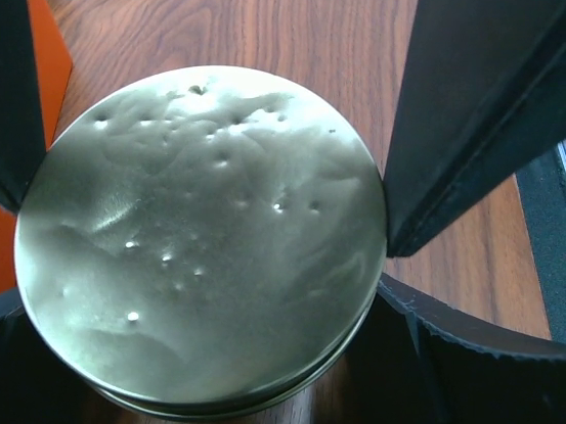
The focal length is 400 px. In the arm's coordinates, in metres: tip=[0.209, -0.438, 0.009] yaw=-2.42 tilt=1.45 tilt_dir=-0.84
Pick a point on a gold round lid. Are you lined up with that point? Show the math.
Gold round lid: pixel (201, 230)
Where the gripper would land if it went straight down: (223, 258)
Gap right in the image ≈ 0.004 m
Gap up in the image ≈ -0.026 m, ignoring height (the point only appears above the landing spot because of the viewpoint)
Image right, in the arm's axes = (cos(yaw), sin(yaw)) = (cos(-2.42), sin(-2.42)) = (-0.751, -0.661)
Image up, in the arm's axes = (-sin(yaw), cos(yaw)) = (0.661, -0.751)
Move = gap right × image right + gap up × image up = 0.004 × (-0.751, -0.661) + (-0.026) × (0.661, -0.751) = (-0.020, 0.017) m
Target = tip + move = (0.209, -0.438) + (-0.020, 0.017) = (0.189, -0.421) m
Distance to move = √((-0.020)² + 0.017²) = 0.026 m
Lined up (within 0.02 m)? 0.026 ≥ 0.02, so no
